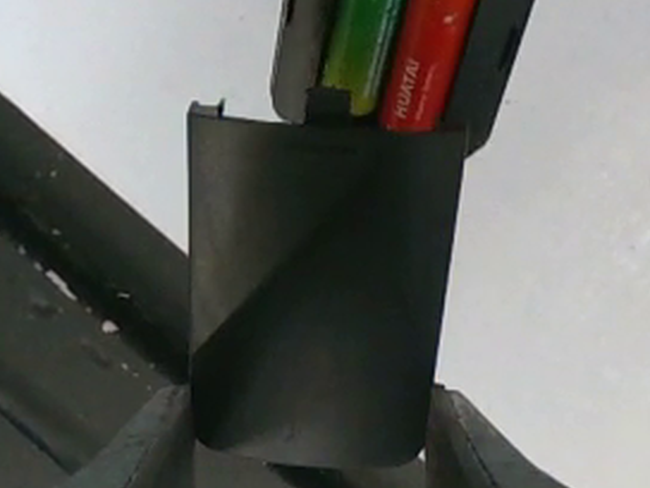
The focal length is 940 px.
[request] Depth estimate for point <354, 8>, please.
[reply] 136mm.
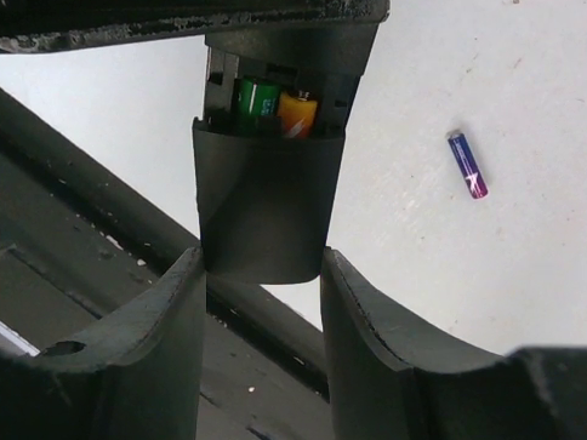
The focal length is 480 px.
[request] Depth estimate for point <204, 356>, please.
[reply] 365mm.
